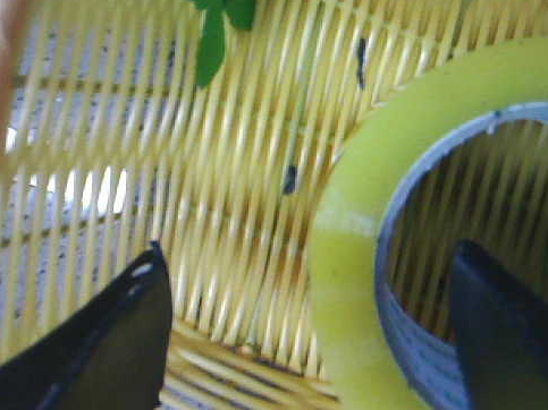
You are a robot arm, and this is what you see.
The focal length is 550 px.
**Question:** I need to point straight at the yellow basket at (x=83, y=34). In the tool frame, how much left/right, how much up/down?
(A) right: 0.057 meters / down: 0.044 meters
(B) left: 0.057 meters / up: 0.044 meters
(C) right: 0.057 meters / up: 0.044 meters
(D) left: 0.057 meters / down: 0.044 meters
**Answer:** B

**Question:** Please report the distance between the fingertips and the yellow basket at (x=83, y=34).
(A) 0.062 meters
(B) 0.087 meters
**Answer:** B

